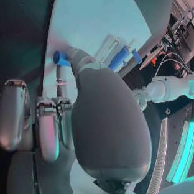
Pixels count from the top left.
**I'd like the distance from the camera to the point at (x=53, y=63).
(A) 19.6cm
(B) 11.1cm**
(B)

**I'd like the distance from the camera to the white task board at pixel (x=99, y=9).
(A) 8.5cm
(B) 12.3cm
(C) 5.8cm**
(A)

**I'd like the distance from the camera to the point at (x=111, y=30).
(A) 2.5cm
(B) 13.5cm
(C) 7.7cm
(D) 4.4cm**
(B)

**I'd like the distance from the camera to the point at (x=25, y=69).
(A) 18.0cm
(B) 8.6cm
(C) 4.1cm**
(B)

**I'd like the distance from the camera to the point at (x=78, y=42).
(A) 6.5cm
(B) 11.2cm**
(B)

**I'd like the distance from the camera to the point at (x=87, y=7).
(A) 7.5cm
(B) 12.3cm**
(A)

